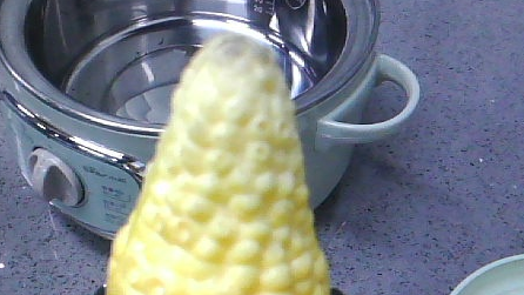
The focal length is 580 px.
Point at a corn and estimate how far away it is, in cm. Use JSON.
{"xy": [217, 274], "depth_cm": 8.7}
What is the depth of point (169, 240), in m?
0.089
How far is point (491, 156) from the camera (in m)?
0.447
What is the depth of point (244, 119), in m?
0.085
